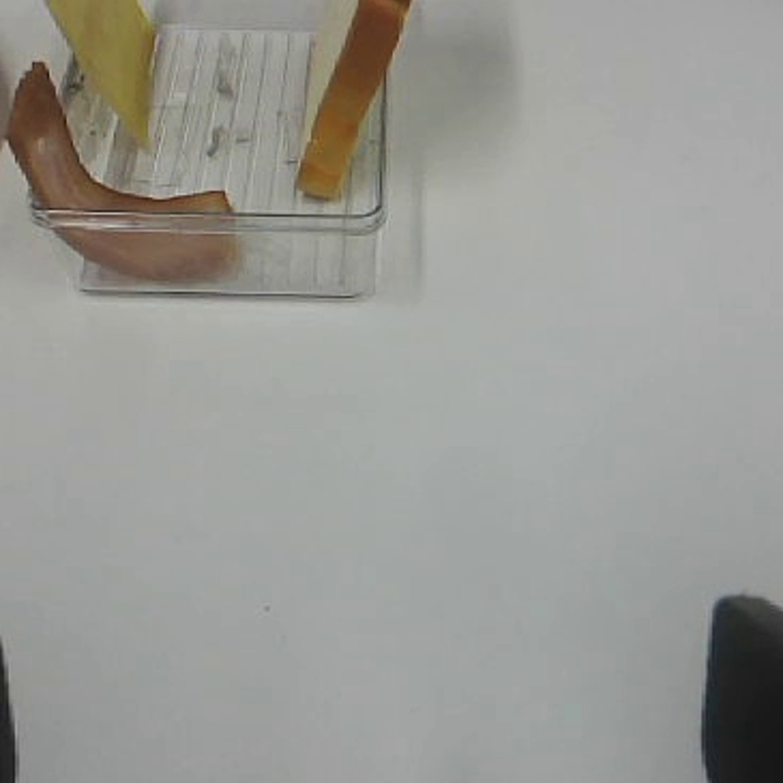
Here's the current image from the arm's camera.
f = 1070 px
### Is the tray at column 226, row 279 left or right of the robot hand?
left

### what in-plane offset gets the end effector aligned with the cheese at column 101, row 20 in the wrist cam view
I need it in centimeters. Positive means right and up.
-9.4, +6.2

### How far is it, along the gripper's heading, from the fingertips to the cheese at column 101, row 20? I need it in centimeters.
39.1

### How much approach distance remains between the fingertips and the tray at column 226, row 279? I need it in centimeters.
31.6

